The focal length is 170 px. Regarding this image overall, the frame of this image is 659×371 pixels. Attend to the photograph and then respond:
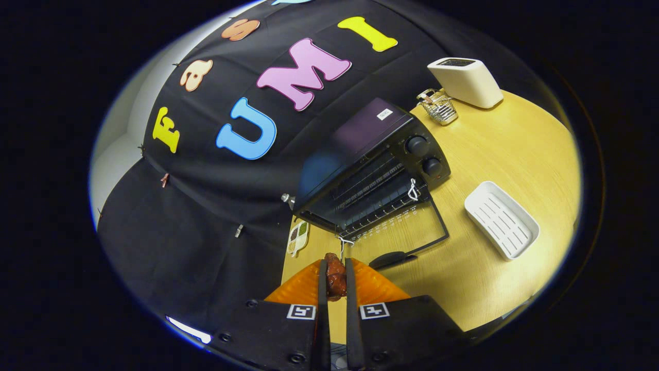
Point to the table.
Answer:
(494,149)

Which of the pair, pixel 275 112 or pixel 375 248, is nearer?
pixel 375 248

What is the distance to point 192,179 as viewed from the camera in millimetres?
791

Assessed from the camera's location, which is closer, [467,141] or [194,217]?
[467,141]

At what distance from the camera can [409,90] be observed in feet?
1.873

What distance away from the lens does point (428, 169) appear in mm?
278

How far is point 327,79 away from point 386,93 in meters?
0.263

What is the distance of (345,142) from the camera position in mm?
358

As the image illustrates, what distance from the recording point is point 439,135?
0.389 meters

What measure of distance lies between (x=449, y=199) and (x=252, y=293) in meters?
1.024

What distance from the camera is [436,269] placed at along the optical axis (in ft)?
0.769

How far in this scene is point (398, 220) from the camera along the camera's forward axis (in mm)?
364

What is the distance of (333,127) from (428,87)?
522 mm

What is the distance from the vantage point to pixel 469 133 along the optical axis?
30.5 cm

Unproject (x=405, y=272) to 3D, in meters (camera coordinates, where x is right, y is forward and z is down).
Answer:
(0.142, 0.280, 0.183)

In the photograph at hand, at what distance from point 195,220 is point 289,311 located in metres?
1.095

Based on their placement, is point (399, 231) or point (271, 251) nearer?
point (399, 231)

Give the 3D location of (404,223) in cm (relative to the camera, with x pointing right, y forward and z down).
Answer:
(15.7, 34.7, 8.1)

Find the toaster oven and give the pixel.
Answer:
[373, 167]

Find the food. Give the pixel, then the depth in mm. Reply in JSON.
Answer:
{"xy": [335, 277], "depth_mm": 103}
